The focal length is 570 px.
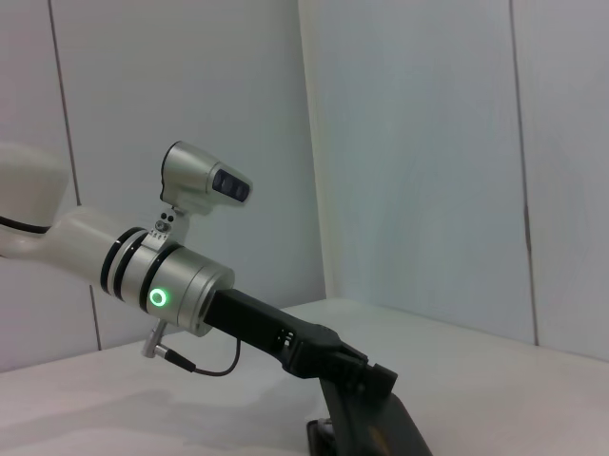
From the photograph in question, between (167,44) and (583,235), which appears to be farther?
(167,44)

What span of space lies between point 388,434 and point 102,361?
50.1 cm

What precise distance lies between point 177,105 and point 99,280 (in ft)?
1.508

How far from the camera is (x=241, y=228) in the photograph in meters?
0.907

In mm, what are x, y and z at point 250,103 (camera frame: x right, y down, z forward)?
(-93, -196, 893)

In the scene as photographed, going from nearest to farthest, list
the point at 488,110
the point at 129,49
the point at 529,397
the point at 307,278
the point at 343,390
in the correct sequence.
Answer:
1. the point at 343,390
2. the point at 529,397
3. the point at 488,110
4. the point at 129,49
5. the point at 307,278

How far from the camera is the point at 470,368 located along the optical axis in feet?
1.961

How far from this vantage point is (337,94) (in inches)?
35.09

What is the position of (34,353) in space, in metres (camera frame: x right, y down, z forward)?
(-0.359, 0.162, 0.757)

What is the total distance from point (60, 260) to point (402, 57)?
1.667ft

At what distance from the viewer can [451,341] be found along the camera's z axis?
689 millimetres

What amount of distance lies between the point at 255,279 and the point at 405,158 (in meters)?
0.320

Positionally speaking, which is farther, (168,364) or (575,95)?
(168,364)

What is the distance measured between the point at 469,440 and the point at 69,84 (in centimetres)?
63.1

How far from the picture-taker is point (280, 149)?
931mm

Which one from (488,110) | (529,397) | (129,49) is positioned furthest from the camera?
(129,49)

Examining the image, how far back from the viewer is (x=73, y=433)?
0.530 m

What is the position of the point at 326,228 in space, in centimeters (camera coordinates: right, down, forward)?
(2.7, -0.2, 98.7)

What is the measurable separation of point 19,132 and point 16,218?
1.174ft

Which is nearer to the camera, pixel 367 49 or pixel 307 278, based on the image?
pixel 367 49

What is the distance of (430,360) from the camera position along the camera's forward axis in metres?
0.630

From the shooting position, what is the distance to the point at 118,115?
78.4cm

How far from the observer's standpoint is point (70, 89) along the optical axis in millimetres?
748
